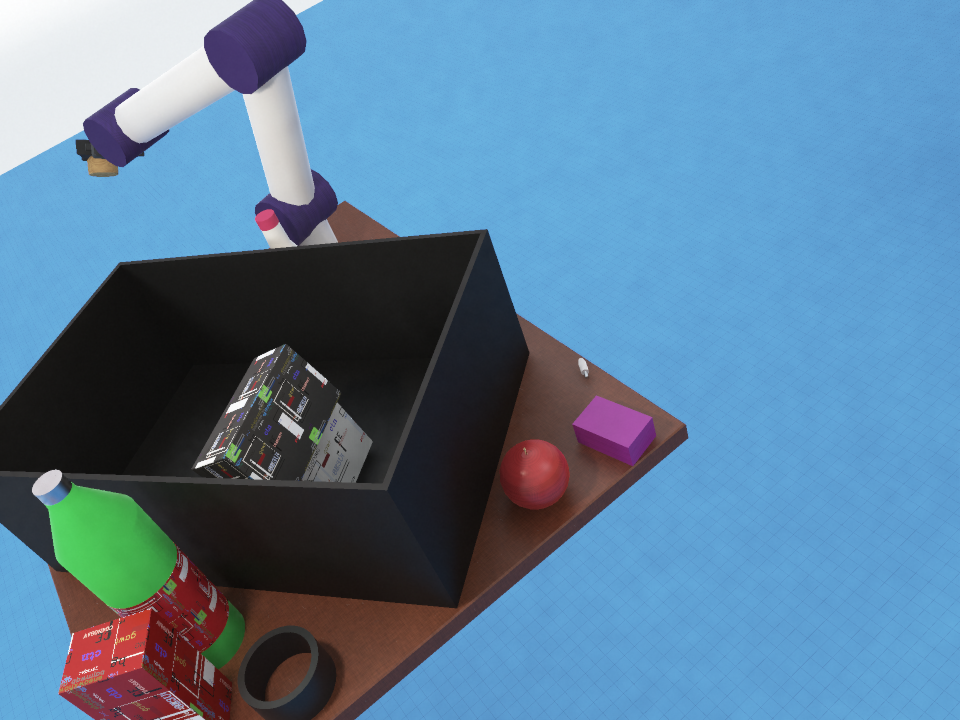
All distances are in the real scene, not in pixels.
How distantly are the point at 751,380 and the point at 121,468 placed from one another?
148.2 centimetres

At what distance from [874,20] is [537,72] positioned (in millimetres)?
1356

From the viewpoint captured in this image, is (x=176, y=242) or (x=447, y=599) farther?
(x=176, y=242)

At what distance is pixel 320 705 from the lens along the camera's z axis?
86.9 centimetres

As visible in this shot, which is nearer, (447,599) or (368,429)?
(447,599)

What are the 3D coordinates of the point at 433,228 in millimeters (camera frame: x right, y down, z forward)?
(-169, -478, 2997)

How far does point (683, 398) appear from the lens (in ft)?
6.864

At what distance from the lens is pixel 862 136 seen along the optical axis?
2.658m

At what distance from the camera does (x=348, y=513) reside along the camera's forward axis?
32.22 inches

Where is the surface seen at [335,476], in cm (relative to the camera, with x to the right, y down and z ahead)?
(-18.2, 14.7, 103.8)

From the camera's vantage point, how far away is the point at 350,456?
1.069 meters

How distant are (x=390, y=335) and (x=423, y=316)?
74 mm

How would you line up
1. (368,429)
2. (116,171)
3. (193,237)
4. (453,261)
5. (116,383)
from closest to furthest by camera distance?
(453,261) < (368,429) < (116,383) < (116,171) < (193,237)

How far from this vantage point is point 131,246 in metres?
3.586

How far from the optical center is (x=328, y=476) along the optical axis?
1.027 meters

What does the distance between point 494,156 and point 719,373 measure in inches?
59.45

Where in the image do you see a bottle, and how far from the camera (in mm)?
(137, 565), 821 mm

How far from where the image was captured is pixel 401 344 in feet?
4.002
